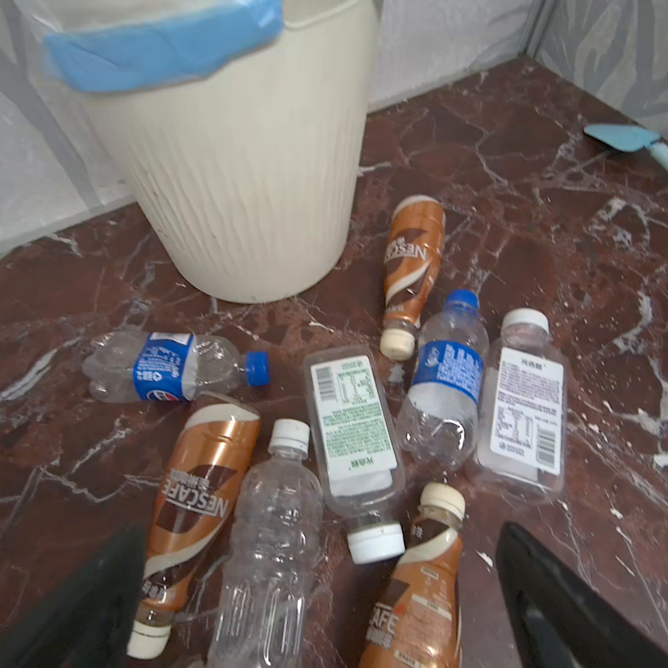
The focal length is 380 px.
left or right to line up w/ the white-capped bottle at (268, 538)?
left
how far do the fingers have to go forward to get to the white-capped bottle at (268, 538)
Give it in cm. Just the number.
10.5
